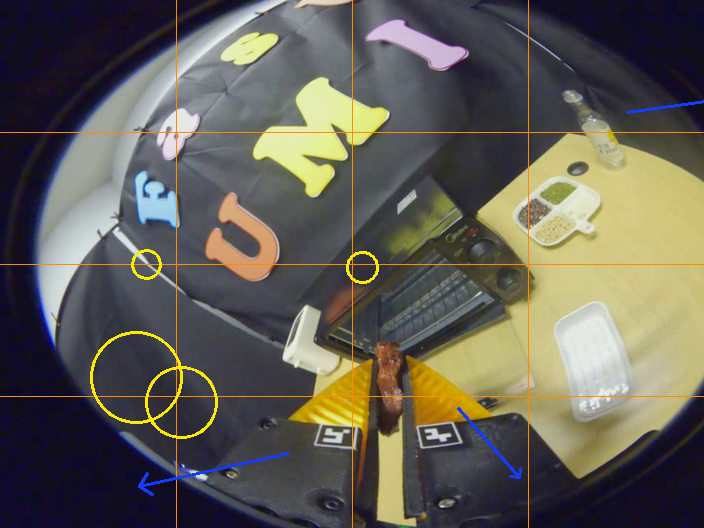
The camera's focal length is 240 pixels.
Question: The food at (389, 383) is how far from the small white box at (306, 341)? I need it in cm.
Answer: 59.8 centimetres

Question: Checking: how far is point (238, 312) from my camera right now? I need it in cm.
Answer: 92.6 centimetres

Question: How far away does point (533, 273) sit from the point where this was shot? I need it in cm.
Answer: 30.2 centimetres

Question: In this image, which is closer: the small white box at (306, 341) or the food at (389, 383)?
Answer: the food

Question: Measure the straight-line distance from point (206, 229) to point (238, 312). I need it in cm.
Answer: 41.7 centimetres

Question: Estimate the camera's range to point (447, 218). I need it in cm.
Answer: 24.8 centimetres

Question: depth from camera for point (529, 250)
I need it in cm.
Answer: 33.3 centimetres

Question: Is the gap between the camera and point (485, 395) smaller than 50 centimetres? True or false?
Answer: true

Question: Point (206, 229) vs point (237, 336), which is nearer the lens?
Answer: point (206, 229)

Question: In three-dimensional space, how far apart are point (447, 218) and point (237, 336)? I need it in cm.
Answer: 104.1 centimetres

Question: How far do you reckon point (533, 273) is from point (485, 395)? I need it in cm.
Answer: 23.8 centimetres

